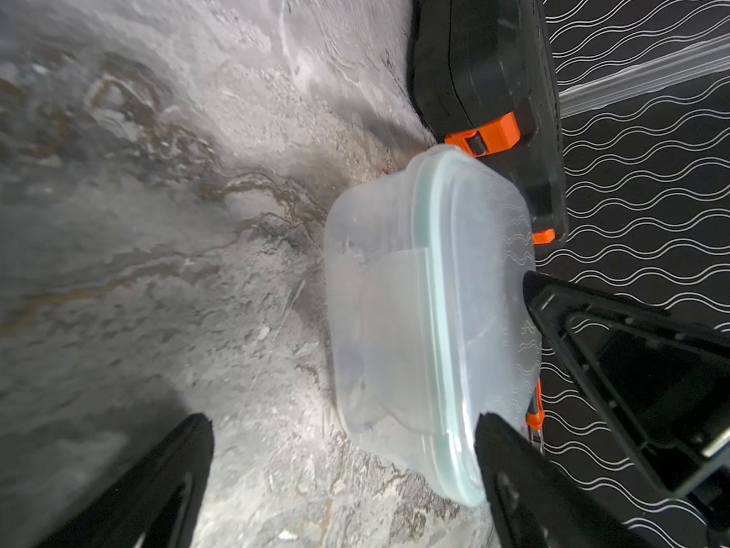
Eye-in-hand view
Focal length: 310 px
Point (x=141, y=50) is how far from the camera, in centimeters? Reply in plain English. Point (x=141, y=50) lies at roughly 8.9 cm from the camera.
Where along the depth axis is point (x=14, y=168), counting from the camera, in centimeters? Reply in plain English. Point (x=14, y=168) is at a depth of 6.7 cm.
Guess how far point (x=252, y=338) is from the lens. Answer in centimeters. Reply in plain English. The depth of point (x=252, y=338) is 11.8 cm.
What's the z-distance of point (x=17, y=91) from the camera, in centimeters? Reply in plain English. Point (x=17, y=91) has a depth from the camera of 6.7 cm.
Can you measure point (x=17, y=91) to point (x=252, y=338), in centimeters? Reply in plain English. As the crow flies, point (x=17, y=91) to point (x=252, y=338) is 9.2 cm.
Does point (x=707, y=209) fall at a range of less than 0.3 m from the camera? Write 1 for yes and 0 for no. 0
